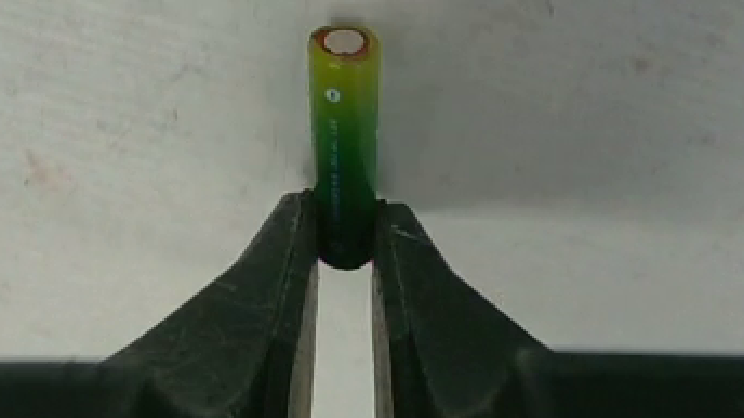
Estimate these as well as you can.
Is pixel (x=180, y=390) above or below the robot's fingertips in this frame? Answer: Below
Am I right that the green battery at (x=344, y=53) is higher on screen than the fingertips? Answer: Yes
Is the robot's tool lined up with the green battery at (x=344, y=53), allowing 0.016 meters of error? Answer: No
